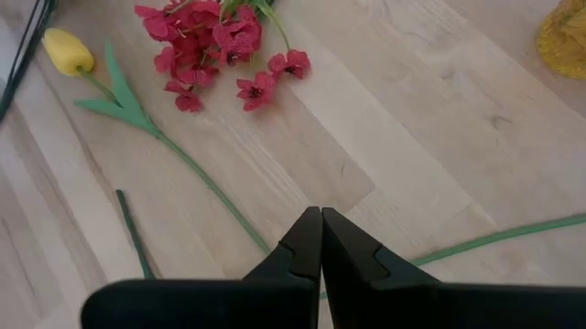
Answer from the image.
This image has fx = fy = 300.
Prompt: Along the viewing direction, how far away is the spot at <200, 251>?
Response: ~25.0 centimeters.

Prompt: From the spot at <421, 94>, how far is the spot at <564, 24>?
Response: ~9.3 centimeters.

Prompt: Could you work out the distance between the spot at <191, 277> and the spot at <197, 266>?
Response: ~1.0 centimeters.

